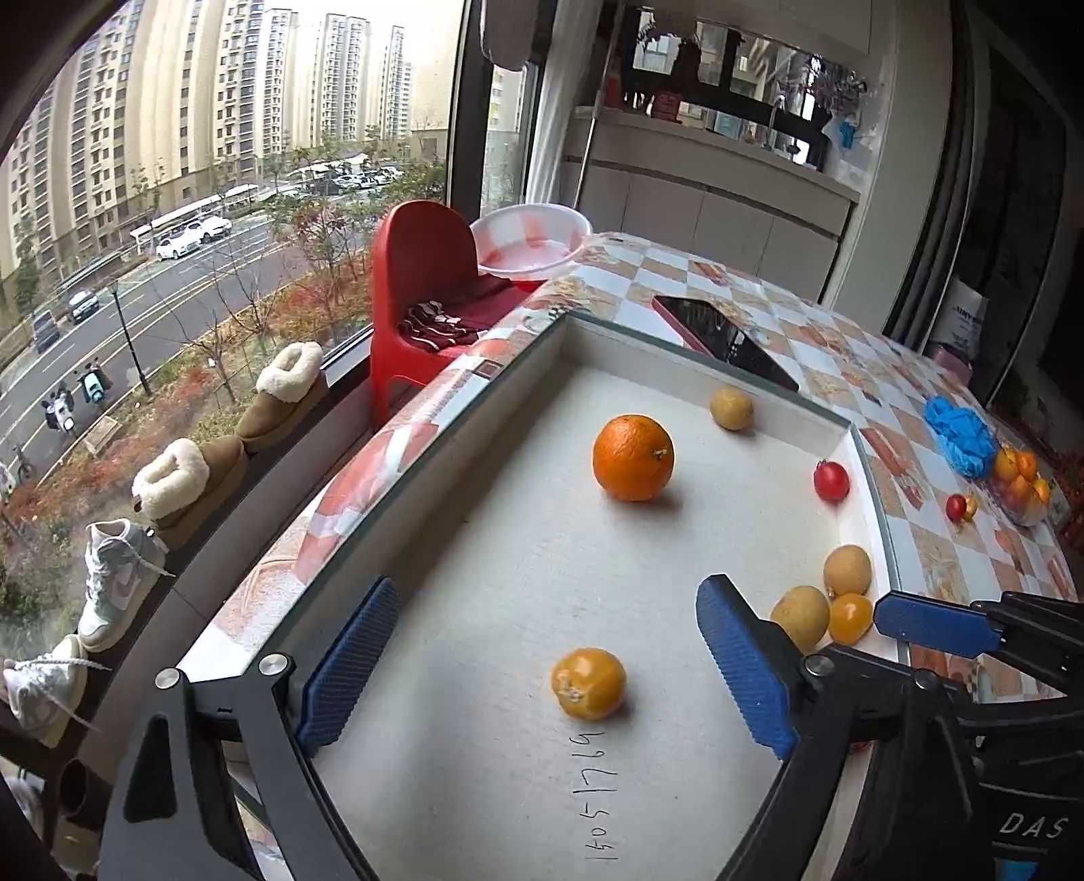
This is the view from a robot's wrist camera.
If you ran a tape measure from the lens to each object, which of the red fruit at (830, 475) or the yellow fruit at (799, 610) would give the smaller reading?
the yellow fruit
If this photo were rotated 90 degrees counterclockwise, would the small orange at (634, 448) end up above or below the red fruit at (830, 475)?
below
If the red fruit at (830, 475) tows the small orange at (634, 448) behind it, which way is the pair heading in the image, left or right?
right
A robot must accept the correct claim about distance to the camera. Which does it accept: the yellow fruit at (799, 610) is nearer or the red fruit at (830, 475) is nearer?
the yellow fruit is nearer
